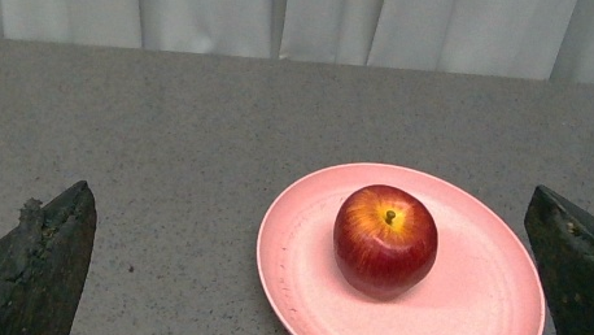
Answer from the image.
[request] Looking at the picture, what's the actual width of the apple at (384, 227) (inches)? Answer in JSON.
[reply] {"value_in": 3.1}
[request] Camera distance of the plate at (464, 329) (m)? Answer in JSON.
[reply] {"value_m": 0.391}
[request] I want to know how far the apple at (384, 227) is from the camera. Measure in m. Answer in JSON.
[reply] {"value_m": 0.385}
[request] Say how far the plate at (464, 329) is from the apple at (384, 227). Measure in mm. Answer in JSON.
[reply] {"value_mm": 101}
